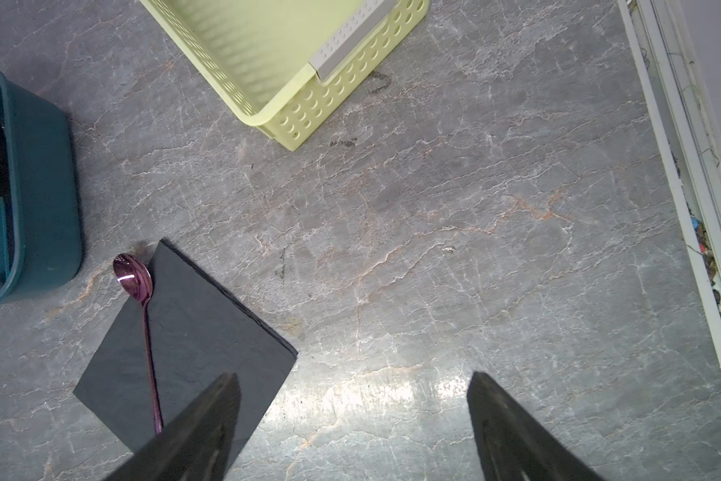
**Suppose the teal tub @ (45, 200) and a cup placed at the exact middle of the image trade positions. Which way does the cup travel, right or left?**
Left.

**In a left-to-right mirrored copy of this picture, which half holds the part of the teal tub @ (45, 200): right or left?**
Right.

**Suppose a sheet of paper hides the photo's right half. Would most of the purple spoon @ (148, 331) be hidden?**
No.

